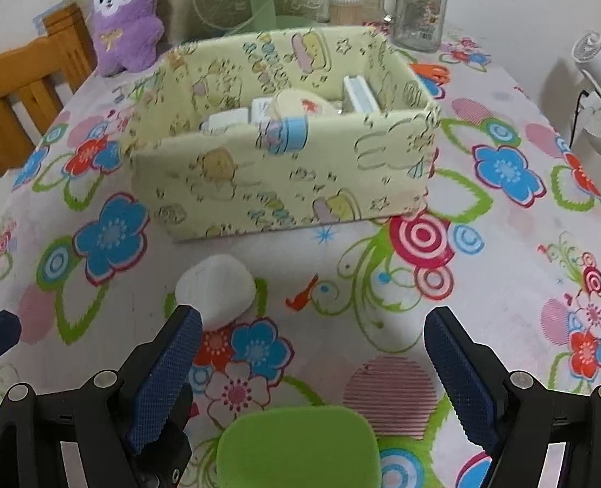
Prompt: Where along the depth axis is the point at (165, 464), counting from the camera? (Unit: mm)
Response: about 75mm

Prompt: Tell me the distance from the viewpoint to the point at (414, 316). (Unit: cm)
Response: about 20.7cm

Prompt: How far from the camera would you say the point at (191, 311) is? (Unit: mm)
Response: about 110mm

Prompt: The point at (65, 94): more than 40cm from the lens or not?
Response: yep

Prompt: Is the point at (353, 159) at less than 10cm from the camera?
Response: nope

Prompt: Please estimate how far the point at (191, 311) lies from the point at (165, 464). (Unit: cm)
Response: about 5.3cm

